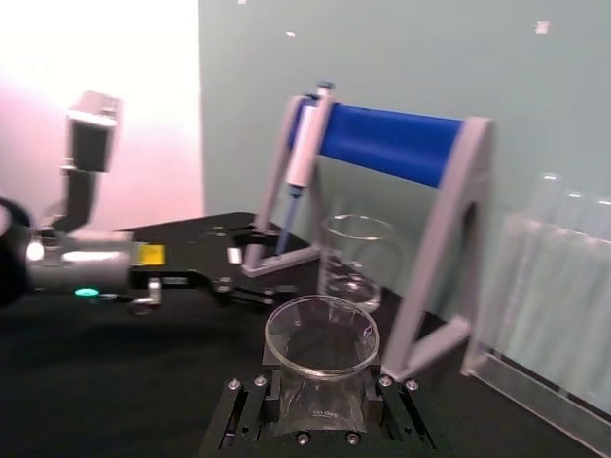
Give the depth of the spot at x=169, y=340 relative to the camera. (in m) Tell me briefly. Measured from the camera, the spot at x=169, y=340 is 0.440 m away.
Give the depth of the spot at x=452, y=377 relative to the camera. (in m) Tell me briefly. Measured from the camera, the spot at x=452, y=377 is 0.418 m away.
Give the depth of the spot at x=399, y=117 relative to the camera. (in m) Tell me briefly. Measured from the camera, the spot at x=399, y=117 is 0.421 m away.
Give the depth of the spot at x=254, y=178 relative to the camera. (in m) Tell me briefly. Measured from the camera, the spot at x=254, y=178 is 0.873 m away.
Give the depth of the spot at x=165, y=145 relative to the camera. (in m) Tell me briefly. Measured from the camera, the spot at x=165, y=145 is 1.007 m away.
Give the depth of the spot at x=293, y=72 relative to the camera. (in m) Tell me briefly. Measured from the camera, the spot at x=293, y=72 is 0.695 m away.
